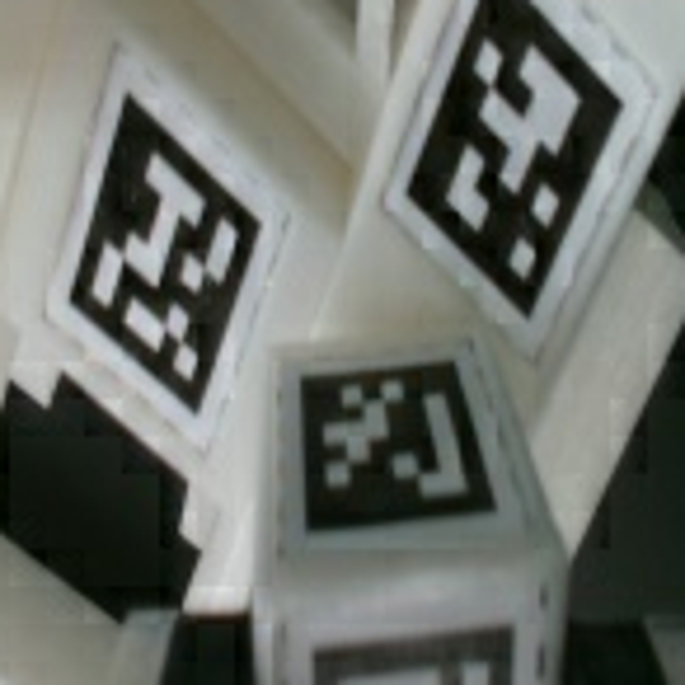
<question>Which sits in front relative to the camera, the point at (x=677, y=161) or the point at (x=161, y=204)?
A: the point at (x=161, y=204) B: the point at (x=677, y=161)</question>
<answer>A</answer>
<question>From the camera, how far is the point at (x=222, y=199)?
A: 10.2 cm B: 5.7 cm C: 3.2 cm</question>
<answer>A</answer>
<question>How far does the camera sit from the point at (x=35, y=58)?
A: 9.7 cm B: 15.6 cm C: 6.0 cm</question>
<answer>A</answer>
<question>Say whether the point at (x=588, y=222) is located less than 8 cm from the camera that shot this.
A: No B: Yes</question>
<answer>A</answer>
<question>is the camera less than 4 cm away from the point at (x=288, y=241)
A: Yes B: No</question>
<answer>B</answer>
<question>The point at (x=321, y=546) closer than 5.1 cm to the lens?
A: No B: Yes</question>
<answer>A</answer>
